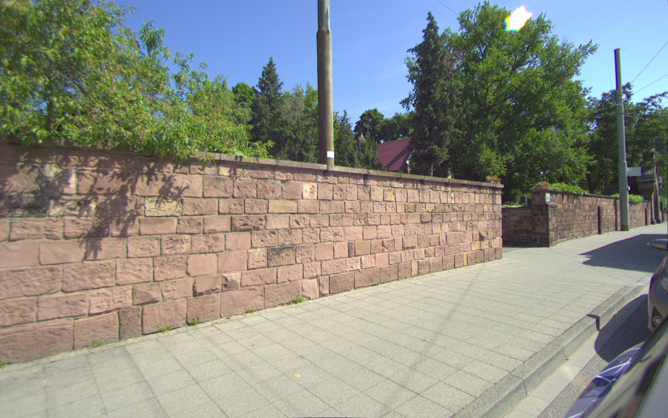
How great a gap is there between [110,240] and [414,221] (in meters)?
5.09

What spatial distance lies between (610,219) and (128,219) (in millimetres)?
23037

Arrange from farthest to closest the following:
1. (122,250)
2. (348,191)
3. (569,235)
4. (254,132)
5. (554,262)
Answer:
(254,132)
(569,235)
(554,262)
(348,191)
(122,250)

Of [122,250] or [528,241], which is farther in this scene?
[528,241]

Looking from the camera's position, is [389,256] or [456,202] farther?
[456,202]

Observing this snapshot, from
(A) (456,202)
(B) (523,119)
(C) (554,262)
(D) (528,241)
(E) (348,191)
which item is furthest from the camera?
(B) (523,119)

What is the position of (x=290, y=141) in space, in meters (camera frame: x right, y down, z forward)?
(-2.79, -4.39, 24.87)

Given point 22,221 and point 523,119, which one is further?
point 523,119

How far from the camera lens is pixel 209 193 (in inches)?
163

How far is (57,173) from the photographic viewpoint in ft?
10.5

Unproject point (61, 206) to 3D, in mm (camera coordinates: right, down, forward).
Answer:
(-2498, 9, 3223)

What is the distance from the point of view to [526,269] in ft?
24.7

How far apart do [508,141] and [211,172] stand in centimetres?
3169

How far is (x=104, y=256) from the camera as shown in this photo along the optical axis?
3.44 metres

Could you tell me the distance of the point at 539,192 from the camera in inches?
501

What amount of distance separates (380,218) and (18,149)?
4.82 m

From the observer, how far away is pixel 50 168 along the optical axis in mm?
3169

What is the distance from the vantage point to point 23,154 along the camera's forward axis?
305 cm

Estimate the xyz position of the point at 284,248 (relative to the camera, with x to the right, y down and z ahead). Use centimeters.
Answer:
(-63, 58, 480)

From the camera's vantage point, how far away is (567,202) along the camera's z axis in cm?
1411

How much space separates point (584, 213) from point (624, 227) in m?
7.56

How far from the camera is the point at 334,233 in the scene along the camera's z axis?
543 cm

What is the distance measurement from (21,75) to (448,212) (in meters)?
7.11
